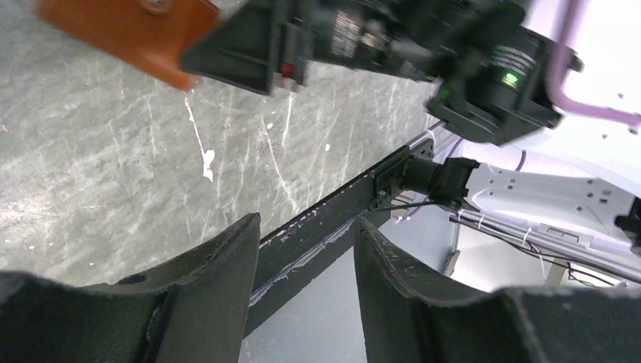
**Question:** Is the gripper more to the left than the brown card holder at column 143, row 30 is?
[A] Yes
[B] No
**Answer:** [B]

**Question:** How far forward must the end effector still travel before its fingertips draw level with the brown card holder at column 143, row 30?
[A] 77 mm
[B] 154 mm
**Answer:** [B]

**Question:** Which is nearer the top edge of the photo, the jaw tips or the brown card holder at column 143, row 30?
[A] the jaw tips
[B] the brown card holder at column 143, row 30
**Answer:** [B]

